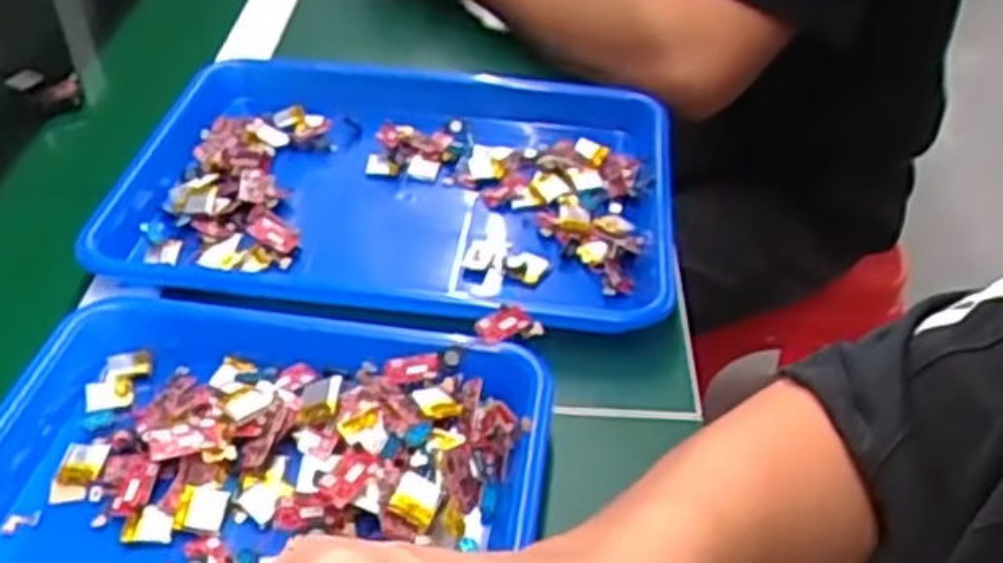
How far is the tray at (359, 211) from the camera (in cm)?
64.3
